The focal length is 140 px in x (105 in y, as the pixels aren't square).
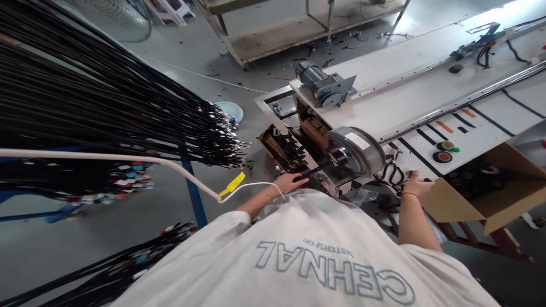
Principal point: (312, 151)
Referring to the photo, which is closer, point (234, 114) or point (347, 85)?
point (347, 85)

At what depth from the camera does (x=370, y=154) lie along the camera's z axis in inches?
13.53

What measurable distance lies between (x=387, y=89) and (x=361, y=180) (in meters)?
0.549

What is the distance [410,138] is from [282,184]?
56.5 centimetres

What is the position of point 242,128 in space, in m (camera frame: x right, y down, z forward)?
(-0.825, -0.368, 1.593)

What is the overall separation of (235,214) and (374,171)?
0.382 meters

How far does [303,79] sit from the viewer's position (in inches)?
21.68

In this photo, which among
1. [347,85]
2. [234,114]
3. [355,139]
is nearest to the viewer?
[355,139]

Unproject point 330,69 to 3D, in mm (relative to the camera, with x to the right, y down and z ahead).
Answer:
(90, -536, 669)

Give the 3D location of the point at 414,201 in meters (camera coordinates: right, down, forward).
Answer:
(0.313, 0.202, 0.413)

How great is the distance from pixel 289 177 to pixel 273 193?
88mm

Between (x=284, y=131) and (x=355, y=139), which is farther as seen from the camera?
(x=284, y=131)

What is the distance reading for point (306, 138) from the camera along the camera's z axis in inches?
41.58

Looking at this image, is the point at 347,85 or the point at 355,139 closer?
the point at 355,139

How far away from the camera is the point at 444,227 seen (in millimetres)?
1006

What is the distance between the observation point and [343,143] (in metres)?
0.381

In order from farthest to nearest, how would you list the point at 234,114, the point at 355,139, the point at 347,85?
the point at 234,114 → the point at 347,85 → the point at 355,139

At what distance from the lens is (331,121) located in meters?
0.581

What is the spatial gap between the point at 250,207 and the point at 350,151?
0.342 metres

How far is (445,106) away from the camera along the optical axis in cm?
58.7

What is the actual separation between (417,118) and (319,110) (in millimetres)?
420

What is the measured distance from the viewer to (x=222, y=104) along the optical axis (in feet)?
5.488

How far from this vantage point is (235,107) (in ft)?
5.271
